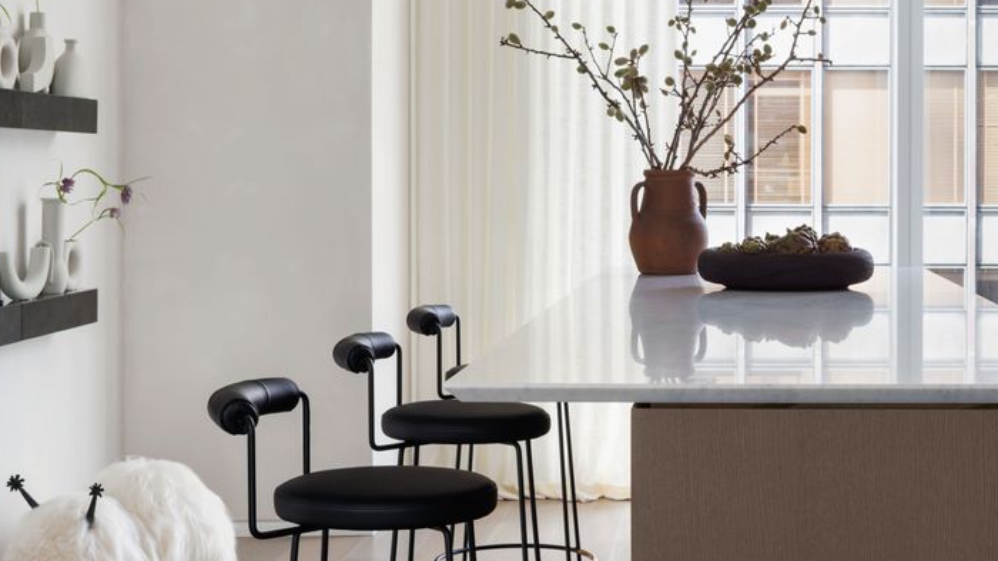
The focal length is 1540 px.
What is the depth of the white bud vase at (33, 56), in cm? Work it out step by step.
Endpoints: (36, 10), (34, 92)
True size ≈ 21.4 cm
Size in the image = √((36 - 34)² + (92 - 10)²) = 82 px
Depth = focal length · true size / size in the image = 1540 · 21.4 / 82 = 401.9 cm
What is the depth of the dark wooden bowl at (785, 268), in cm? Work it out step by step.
Endpoints: (697, 270), (874, 270)
True size ≈ 37.3 cm
Size in the image = 874 - 697 = 177 px
Depth = focal length · true size / size in the image = 1540 · 37.3 / 177 = 324.5 cm
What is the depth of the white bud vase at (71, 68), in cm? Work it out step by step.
Endpoints: (70, 38), (69, 97)
True size ≈ 16.0 cm
Size in the image = √((70 - 69)² + (97 - 38)²) = 59 px
Depth = focal length · true size / size in the image = 1540 · 16.0 / 59 = 417.6 cm
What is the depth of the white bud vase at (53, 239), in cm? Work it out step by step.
Endpoints: (53, 195), (54, 294)
True size ≈ 26.7 cm
Size in the image = √((54 - 53)² + (294 - 195)²) = 99 px
Depth = focal length · true size / size in the image = 1540 · 26.7 / 99 = 415.3 cm
